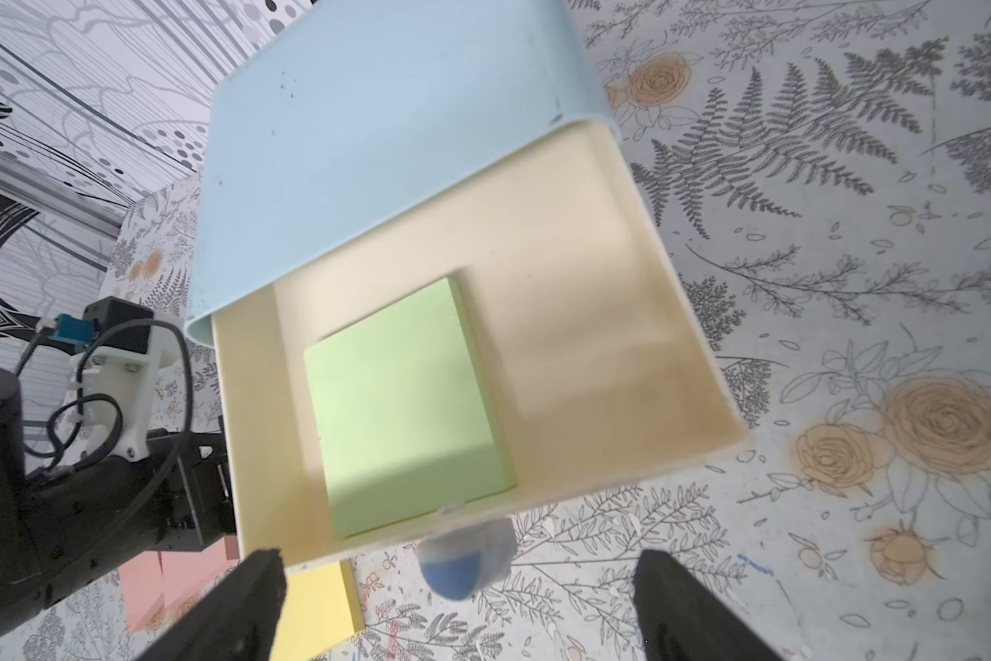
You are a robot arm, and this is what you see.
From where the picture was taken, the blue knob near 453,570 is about 12 cm away.
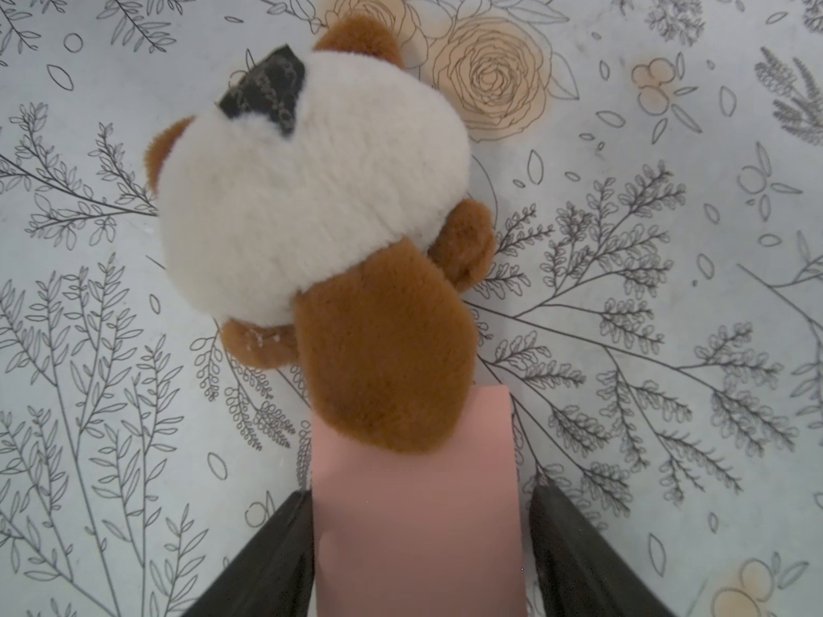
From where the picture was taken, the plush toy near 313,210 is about 7 cm away.
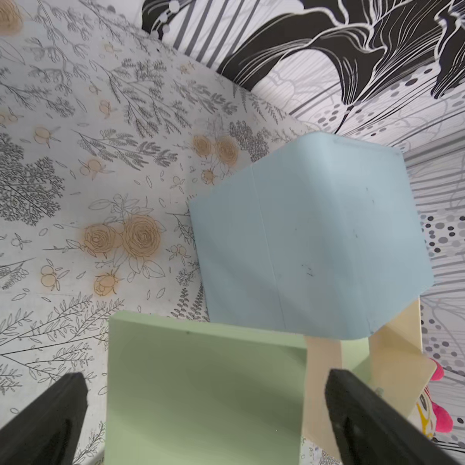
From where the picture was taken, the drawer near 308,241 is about 18 cm away.
